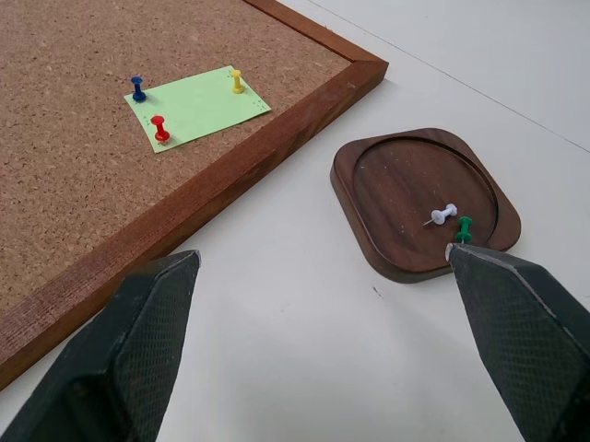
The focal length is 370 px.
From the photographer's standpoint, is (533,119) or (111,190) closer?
(111,190)

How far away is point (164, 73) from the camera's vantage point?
22.8cm

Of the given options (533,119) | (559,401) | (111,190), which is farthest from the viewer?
(533,119)

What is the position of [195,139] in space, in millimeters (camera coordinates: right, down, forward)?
(-52, -46, 201)

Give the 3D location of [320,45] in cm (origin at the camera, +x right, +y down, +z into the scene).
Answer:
(2.3, -12.9, 26.2)

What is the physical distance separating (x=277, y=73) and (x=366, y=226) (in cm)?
12.6

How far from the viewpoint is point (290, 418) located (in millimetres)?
141

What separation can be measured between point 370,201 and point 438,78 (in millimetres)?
147

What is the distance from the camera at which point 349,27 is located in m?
0.296

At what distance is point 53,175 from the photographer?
17.9cm

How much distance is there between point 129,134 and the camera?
0.649 feet

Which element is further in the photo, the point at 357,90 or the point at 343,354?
the point at 357,90

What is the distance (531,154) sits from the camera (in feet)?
0.789

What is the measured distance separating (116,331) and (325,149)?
179 mm

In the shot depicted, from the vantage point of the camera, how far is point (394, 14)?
317 millimetres

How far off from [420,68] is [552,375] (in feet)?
0.872

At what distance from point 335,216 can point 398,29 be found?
8.11 inches

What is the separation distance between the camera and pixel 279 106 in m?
0.222

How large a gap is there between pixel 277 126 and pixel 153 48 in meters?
0.109

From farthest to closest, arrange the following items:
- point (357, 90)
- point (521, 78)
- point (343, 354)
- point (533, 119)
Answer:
point (521, 78), point (533, 119), point (357, 90), point (343, 354)

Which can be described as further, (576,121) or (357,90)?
(576,121)

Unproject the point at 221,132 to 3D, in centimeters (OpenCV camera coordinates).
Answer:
(-3.8, -5.1, 20.6)

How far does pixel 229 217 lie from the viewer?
0.615 ft
